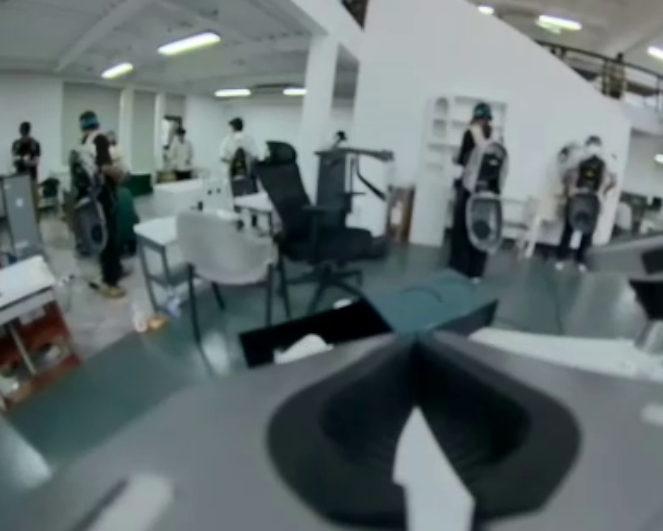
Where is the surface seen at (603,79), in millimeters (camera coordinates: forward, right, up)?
(2187, 4831, 3282)

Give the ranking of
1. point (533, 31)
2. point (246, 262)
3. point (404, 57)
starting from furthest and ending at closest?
point (533, 31), point (404, 57), point (246, 262)

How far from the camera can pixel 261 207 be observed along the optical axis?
8.225 feet

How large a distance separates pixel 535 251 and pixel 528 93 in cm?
213.1

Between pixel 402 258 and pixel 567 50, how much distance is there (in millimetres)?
5047

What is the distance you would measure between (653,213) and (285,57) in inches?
355.96

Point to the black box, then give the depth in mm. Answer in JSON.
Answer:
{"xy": [351, 322], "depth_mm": 513}

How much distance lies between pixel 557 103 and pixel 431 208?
2.201m

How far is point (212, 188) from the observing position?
173.86 inches

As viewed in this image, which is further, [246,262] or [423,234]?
[423,234]

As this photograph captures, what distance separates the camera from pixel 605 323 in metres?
1.335

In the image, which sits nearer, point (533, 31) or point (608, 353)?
point (608, 353)

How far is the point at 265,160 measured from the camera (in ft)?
5.250

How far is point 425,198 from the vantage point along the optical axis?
2715 millimetres

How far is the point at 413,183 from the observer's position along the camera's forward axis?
310.2 cm

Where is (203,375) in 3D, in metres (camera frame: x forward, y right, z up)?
(1.307, -0.649, -0.553)

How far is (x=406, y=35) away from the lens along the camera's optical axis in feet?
8.010

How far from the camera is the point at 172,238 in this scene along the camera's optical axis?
1.686 meters
